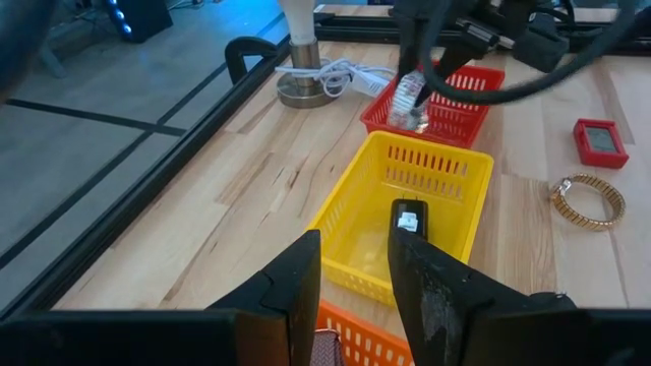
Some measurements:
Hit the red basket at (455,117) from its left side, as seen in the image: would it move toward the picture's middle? no
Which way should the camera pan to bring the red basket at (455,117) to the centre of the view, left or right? right
